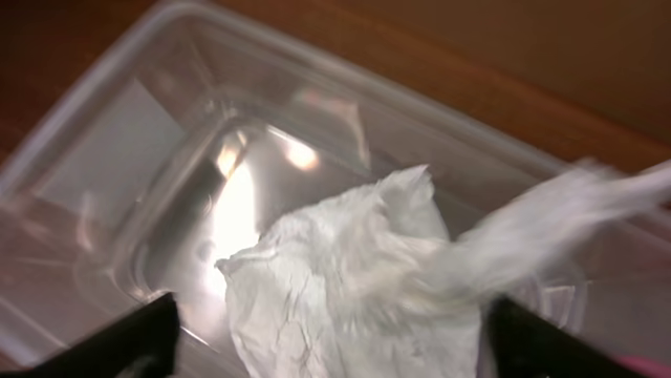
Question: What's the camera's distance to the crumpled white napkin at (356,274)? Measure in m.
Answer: 0.219 metres.

